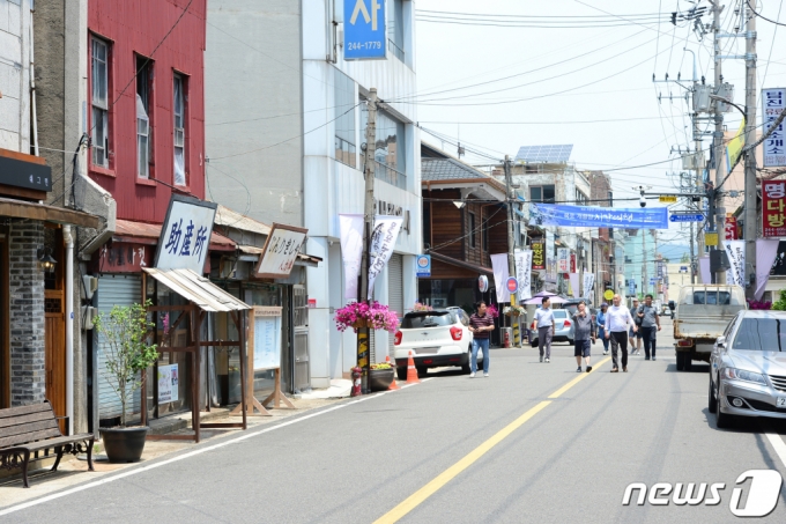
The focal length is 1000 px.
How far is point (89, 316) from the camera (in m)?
13.406
